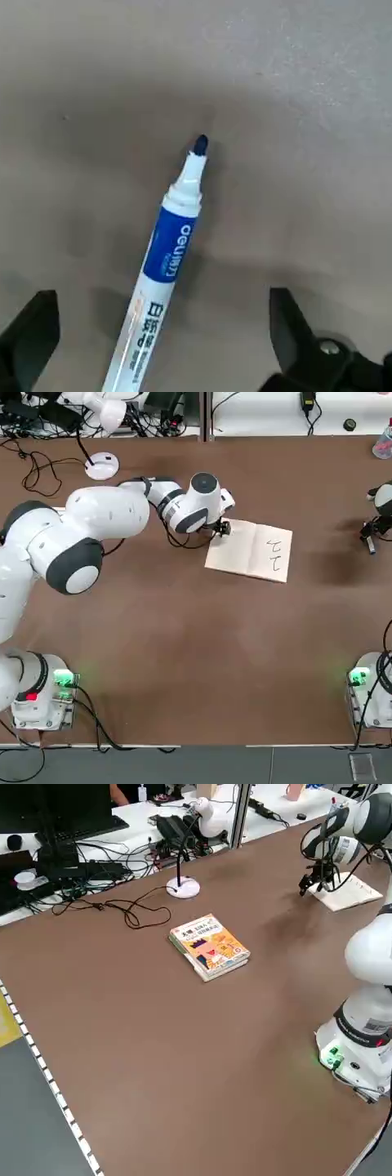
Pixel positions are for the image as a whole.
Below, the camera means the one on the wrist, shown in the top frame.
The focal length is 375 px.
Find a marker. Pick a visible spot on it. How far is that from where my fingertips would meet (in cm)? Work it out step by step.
Where the fingertips would meet: at (166, 293), depth ≈ 15.6 cm
Marker: at (157, 280), depth ≈ 14.5 cm
Forward = object depth − fingertip depth = 14.5 − 15.6 = -1.1 cm
Right of the fingertips ≈ -0.3 cm
Down from the fingertips ≈ -0.8 cm
Total distance = √(forward² + right² + down²) = √((-1.1)² + (-0.3)² + (-0.8)²) = 1.4 cm
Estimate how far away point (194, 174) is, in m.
0.142
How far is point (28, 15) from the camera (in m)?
0.144
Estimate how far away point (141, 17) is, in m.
0.140
